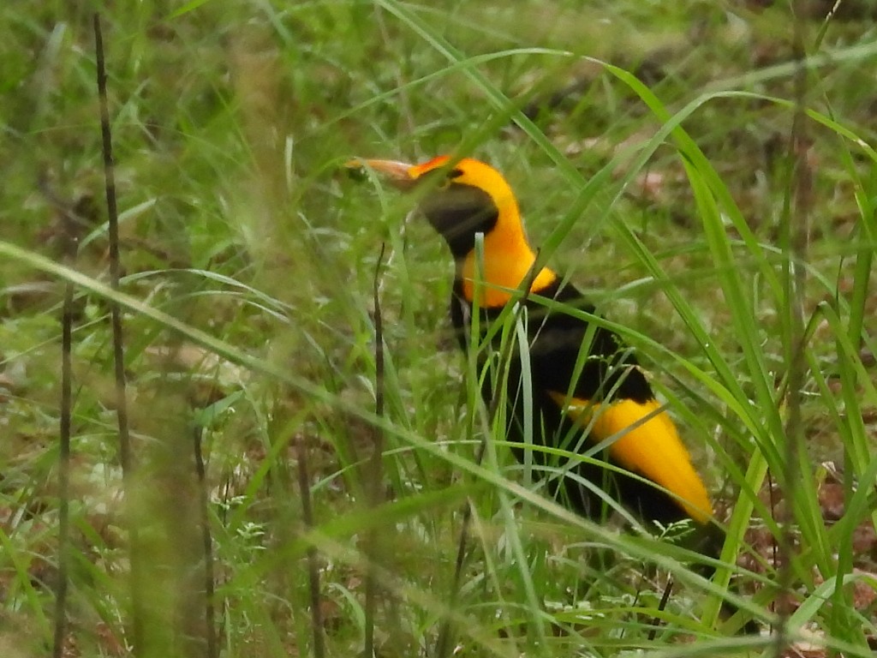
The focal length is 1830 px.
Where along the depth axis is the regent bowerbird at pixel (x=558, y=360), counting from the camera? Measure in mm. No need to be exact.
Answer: 701
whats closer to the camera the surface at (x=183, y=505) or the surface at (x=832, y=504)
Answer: surface at (x=183, y=505)
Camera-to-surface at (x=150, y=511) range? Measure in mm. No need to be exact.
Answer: 385
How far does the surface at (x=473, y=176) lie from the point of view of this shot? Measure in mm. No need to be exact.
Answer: 736
